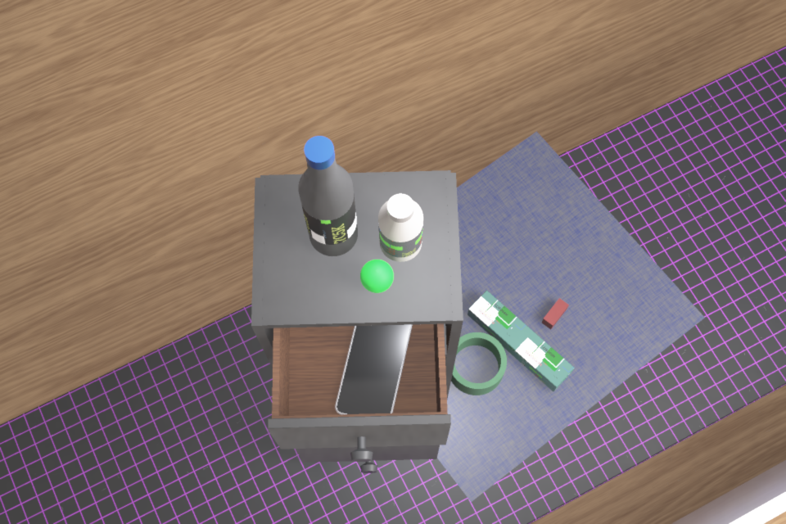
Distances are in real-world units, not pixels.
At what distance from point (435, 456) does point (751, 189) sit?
0.742 m

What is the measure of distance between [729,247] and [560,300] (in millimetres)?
320

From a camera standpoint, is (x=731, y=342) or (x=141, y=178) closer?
(x=731, y=342)

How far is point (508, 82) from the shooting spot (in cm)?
258.7

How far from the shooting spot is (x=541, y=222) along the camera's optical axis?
1.756 metres

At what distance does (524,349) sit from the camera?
1.640 meters

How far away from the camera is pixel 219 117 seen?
2.558 m

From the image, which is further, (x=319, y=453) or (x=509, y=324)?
(x=509, y=324)

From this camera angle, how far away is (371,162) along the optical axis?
8.240ft

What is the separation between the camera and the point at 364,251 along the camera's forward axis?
4.001 ft

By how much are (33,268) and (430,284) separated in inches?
59.93

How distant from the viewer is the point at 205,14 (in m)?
2.664

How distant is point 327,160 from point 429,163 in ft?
4.973

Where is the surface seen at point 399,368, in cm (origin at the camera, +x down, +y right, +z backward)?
(14.0, 0.9, -132.0)

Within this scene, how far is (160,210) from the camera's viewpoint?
8.107 ft

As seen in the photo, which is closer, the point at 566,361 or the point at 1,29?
the point at 566,361

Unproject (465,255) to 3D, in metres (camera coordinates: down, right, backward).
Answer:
(-0.012, 0.126, -1.736)

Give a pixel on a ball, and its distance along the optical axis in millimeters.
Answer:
(377,276), 1168 millimeters

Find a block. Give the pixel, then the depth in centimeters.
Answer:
[555,313], 167.2 centimeters
